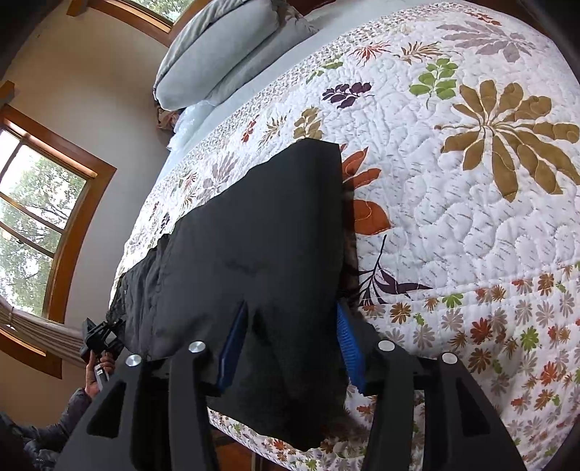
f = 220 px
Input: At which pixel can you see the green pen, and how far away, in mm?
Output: Not in the image.
Input: Could you tell me how far apart pixel (166, 169) and the quilt at (471, 181) really are (mm)? Roughly is fine.
Output: 1288 mm.
Input: In three-dimensional space, how far apart are pixel (205, 125) and pixel (153, 374) (mm)? Roughly is fine.
Output: 1007 mm.
Input: I'd like the distance from the camera to pixel (373, 128). [mm] Roughly is fine.
Output: 177 mm.
